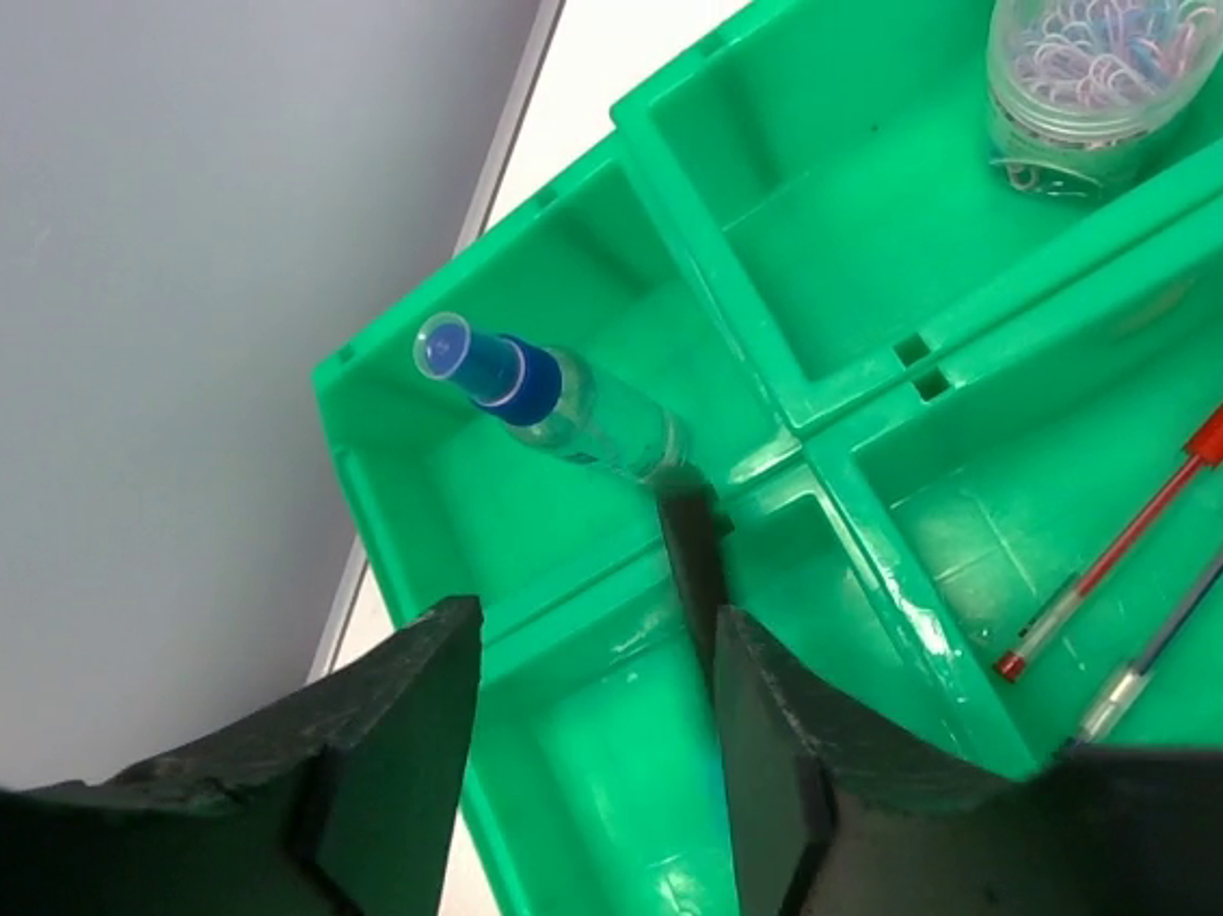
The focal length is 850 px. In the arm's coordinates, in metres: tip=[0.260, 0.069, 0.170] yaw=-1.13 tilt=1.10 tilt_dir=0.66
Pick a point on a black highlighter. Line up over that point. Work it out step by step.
Black highlighter: at (688, 567)
Going straight down, the gripper lands at: (790, 650)
Offset right in the image ≈ -0.004 m
Offset up in the image ≈ 0.017 m
Image right, in the arm's axes = (cos(yaw), sin(yaw)) = (cos(-1.13), sin(-1.13)) = (0.427, -0.904)
Image up, in the arm's axes = (-sin(yaw), cos(yaw)) = (0.904, 0.427)
Move = offset right × image right + offset up × image up = -0.004 × (0.427, -0.904) + 0.017 × (0.904, 0.427) = (0.014, 0.011) m
New position = tip + move = (0.260, 0.069) + (0.014, 0.011) = (0.274, 0.080) m
Length of the move = √(0.014² + 0.011²) = 0.018 m
Lined up before the move (within 0.02 m)? 0.018 < 0.02, so yes
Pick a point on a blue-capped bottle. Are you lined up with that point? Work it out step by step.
Blue-capped bottle: at (552, 405)
Going straight down, the gripper lands at: (790, 650)
Offset right in the image ≈ -0.044 m
Offset up in the image ≈ 0.065 m
Image right, in the arm's axes = (cos(yaw), sin(yaw)) = (cos(-1.13), sin(-1.13)) = (0.427, -0.904)
Image up, in the arm's axes = (-sin(yaw), cos(yaw)) = (0.904, 0.427)
Move = offset right × image right + offset up × image up = -0.044 × (0.427, -0.904) + 0.065 × (0.904, 0.427) = (0.040, 0.068) m
New position = tip + move = (0.260, 0.069) + (0.040, 0.068) = (0.300, 0.137) m
Length of the move = √(0.040² + 0.068²) = 0.079 m
Lined up (within 0.02 m)? 0.079 ≥ 0.02, so no
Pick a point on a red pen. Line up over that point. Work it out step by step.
Red pen: at (1219, 430)
Going straight down, the gripper lands at: (790, 650)
Offset right in the image ≈ 0.128 m
Offset up in the image ≈ 0.060 m
Image right, in the arm's axes = (cos(yaw), sin(yaw)) = (cos(-1.13), sin(-1.13)) = (0.427, -0.904)
Image up, in the arm's axes = (-sin(yaw), cos(yaw)) = (0.904, 0.427)
Move = offset right × image right + offset up × image up = 0.128 × (0.427, -0.904) + 0.060 × (0.904, 0.427) = (0.109, -0.090) m
New position = tip + move = (0.260, 0.069) + (0.109, -0.090) = (0.369, -0.021) m
Length of the move = √(0.109² + (-0.090)²) = 0.141 m
Lined up before the move (within 0.02 m)? 0.141 ≥ 0.02, so no
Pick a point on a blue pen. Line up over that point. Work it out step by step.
Blue pen: at (1215, 567)
Going straight down, the gripper lands at: (790, 650)
Offset right in the image ≈ 0.124 m
Offset up in the image ≈ 0.022 m
Image right, in the arm's axes = (cos(yaw), sin(yaw)) = (cos(-1.13), sin(-1.13)) = (0.427, -0.904)
Image up, in the arm's axes = (-sin(yaw), cos(yaw)) = (0.904, 0.427)
Move = offset right × image right + offset up × image up = 0.124 × (0.427, -0.904) + 0.022 × (0.904, 0.427) = (0.073, -0.103) m
New position = tip + move = (0.260, 0.069) + (0.073, -0.103) = (0.333, -0.034) m
Length of the move = √(0.073² + (-0.103)²) = 0.126 m
Lined up before the move (within 0.02 m)? 0.126 ≥ 0.02, so no
